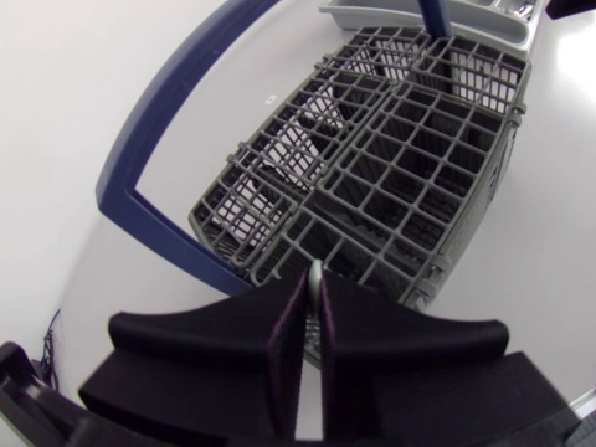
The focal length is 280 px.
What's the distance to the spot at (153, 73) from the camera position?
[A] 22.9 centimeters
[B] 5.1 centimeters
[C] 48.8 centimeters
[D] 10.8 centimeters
[C]

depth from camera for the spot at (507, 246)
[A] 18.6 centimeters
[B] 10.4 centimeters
[A]

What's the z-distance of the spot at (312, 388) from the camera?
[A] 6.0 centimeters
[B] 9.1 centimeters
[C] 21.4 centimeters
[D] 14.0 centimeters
[C]

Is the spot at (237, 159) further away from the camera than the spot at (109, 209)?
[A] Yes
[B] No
[A]

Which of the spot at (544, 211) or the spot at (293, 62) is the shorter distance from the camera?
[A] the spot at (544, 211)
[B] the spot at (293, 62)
[A]

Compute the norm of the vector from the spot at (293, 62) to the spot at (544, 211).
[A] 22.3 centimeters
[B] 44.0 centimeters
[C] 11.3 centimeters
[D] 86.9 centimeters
[B]

